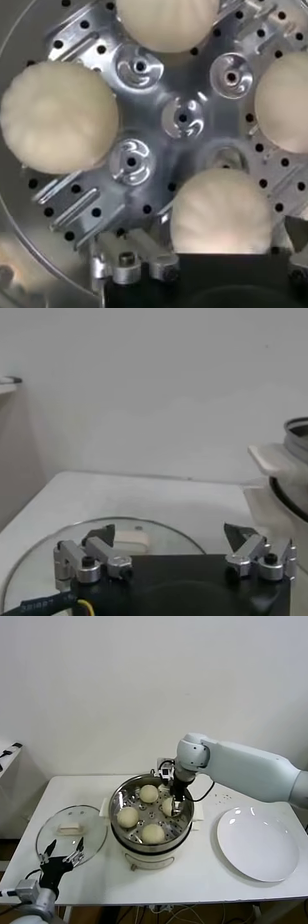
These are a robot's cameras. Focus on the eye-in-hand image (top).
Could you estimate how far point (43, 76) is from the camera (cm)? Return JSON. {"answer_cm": 21.8}
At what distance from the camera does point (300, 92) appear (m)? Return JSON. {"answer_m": 0.211}
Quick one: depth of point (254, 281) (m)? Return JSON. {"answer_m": 0.138}
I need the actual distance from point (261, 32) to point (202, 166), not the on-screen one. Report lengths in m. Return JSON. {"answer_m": 0.120}
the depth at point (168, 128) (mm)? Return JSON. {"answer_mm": 255}
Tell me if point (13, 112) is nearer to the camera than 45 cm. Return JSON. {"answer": true}
